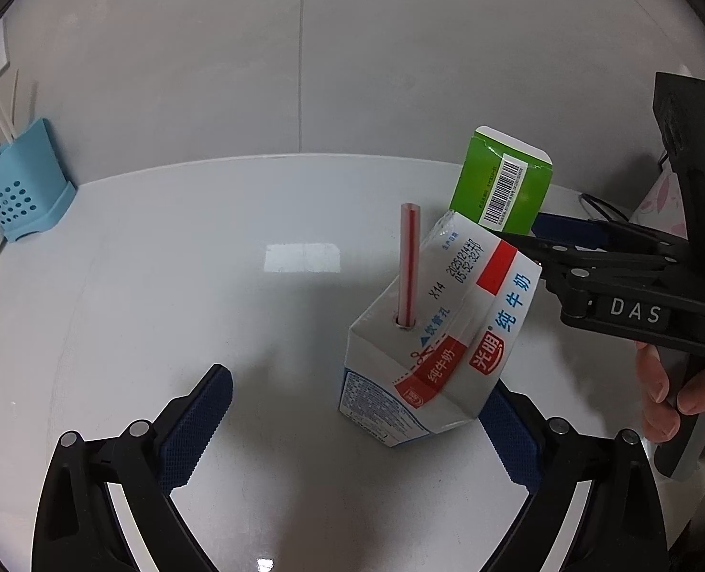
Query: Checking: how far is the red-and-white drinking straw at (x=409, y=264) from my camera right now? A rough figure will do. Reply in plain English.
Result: The depth is 73 millimeters.
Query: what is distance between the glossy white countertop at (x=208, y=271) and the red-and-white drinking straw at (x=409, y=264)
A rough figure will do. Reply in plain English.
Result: About 177 millimeters, straight-line.
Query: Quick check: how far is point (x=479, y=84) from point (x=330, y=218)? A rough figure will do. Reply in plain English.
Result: It's about 207 millimeters.
